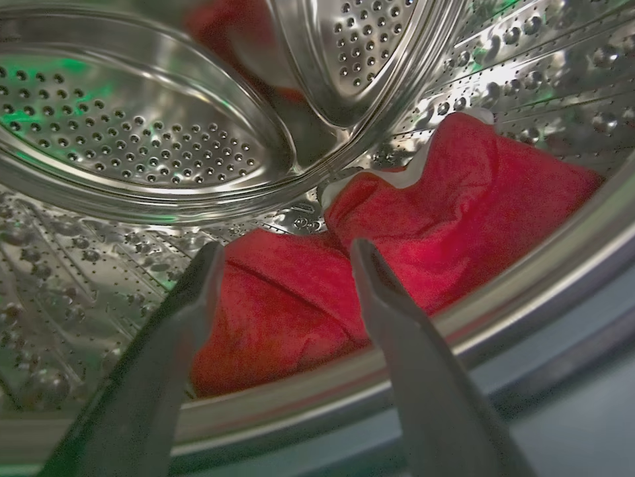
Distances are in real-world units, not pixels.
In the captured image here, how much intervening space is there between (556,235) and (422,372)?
0.484 feet

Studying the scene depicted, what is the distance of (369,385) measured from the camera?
0.547ft

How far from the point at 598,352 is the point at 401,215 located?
15.0cm

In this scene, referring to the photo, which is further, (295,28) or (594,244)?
(295,28)

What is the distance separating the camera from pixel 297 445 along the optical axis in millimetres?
146

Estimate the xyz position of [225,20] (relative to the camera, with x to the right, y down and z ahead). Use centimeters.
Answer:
(-8.4, -20.0, 28.6)

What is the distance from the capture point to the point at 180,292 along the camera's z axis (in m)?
0.08

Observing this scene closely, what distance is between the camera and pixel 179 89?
0.31 meters

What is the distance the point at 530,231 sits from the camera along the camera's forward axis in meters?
0.20

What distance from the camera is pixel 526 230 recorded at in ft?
0.66

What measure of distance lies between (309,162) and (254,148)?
74 mm

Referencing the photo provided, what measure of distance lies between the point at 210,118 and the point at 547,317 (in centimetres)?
33.6

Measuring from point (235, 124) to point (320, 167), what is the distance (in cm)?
11.9

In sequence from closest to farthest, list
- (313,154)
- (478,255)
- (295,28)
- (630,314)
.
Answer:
(630,314) < (478,255) < (295,28) < (313,154)

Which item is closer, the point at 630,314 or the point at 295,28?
the point at 630,314

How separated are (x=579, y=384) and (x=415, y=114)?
12.85 inches

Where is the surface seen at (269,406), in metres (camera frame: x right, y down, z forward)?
(-0.024, 0.082, 0.159)

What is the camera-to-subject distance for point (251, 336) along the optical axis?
0.657ft

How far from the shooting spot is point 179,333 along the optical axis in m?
0.07

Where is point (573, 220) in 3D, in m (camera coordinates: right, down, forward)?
(0.129, -0.009, 0.170)

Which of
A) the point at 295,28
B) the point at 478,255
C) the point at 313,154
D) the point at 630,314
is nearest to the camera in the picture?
the point at 630,314

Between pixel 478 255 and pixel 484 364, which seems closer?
pixel 484 364

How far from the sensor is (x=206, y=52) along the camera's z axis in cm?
30.1
